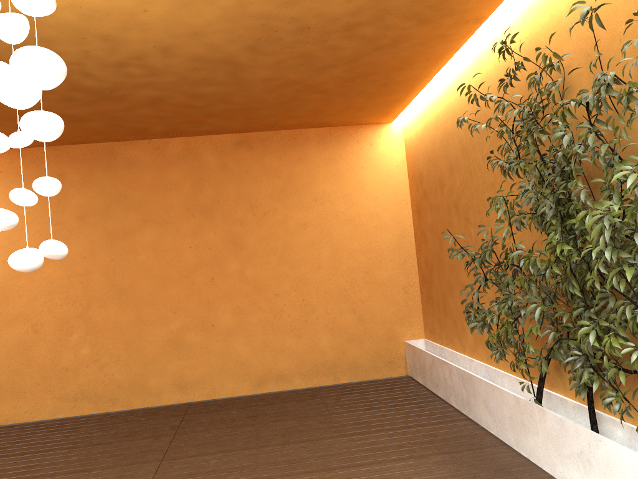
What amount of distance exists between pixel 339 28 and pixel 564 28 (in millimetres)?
1437

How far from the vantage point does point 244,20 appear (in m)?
3.54

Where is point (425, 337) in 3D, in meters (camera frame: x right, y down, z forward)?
(1.25, 1.16, 6.53)

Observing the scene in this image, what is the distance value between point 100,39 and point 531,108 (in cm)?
274

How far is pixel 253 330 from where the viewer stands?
6325 millimetres

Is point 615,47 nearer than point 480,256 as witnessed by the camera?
Yes

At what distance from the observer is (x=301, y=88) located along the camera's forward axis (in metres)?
5.03

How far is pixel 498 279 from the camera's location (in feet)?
11.1

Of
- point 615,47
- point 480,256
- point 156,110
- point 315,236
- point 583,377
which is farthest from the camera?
point 315,236

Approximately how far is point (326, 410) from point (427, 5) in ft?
11.8

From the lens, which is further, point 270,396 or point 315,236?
point 315,236

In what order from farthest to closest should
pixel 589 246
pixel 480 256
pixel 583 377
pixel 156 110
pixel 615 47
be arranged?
pixel 156 110
pixel 480 256
pixel 583 377
pixel 615 47
pixel 589 246

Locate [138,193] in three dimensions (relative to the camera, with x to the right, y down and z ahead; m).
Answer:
(-2.05, -0.53, 6.27)

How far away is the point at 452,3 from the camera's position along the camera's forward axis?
3.59m

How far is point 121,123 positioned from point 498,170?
368cm

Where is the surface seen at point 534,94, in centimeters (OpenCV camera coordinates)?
(140, -94, 359)

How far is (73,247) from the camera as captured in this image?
6156 mm

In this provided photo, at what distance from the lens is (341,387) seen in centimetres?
617

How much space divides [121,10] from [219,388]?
4.25 metres

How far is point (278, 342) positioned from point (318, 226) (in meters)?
1.41

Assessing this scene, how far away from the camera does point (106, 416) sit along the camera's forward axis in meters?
5.87

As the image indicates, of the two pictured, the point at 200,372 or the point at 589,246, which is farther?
the point at 200,372

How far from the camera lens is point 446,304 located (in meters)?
5.67
